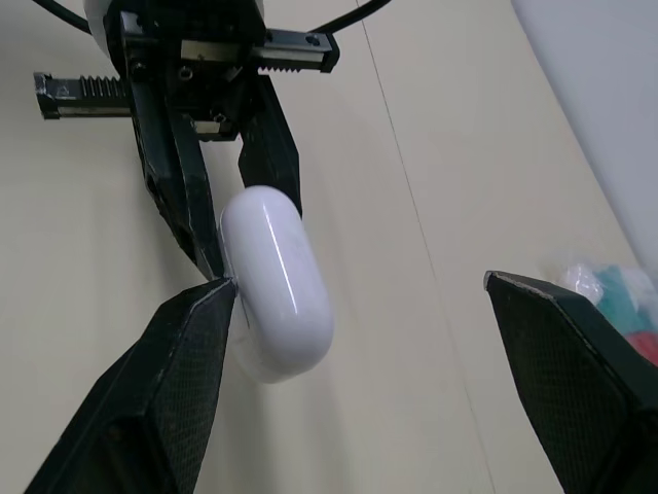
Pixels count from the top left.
pixel (x=348, y=419) distance from viewpoint:
0.254 m
pixel (x=266, y=455) range from camera:
0.220 m
pixel (x=126, y=212) behind pixel (x=263, y=111) (depth):
0.085 m
pixel (x=176, y=469) distance from viewpoint:
0.063 m
measured depth of pixel (x=137, y=252):
0.225 m
